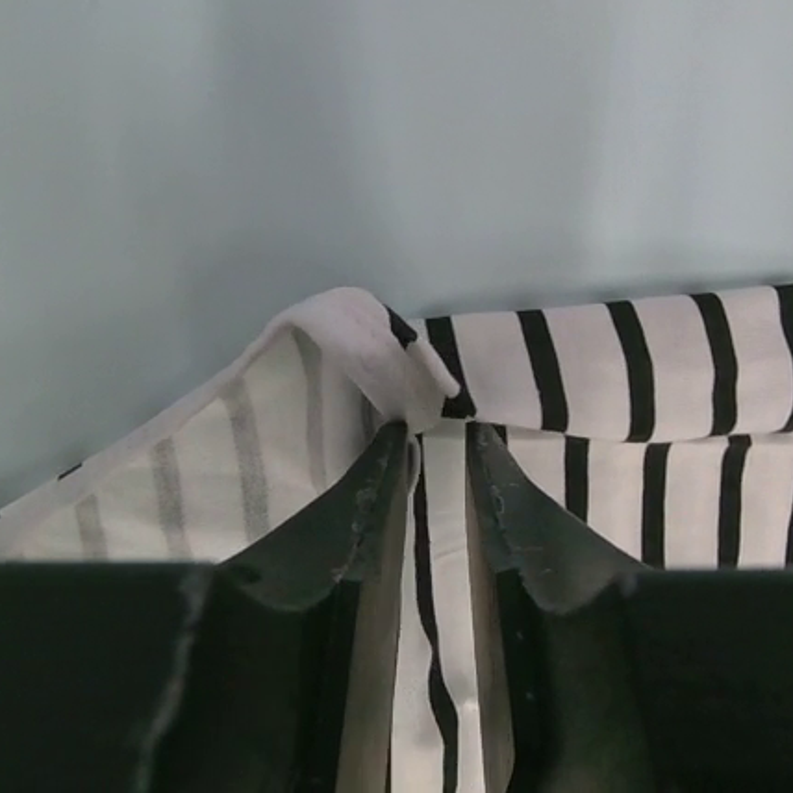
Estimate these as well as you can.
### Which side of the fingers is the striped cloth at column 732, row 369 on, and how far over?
right: 6.5 centimetres

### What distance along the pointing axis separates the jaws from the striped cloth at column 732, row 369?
approx. 1.5 centimetres

